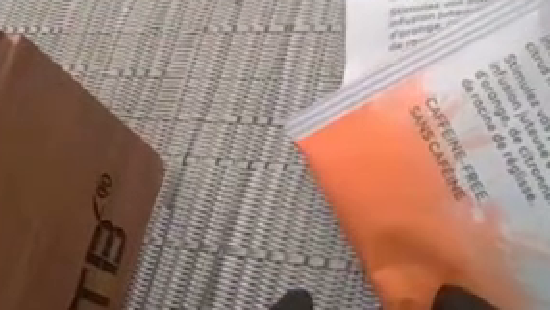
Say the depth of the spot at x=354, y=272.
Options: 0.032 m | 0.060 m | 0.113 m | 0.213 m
0.113 m
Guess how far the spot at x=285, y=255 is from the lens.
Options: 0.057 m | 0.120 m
0.120 m
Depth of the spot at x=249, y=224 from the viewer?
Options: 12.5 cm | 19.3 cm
12.5 cm
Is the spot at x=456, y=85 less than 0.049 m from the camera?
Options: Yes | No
No
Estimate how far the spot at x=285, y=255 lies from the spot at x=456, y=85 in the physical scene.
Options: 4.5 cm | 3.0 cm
4.5 cm
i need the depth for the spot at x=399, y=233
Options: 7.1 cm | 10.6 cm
10.6 cm
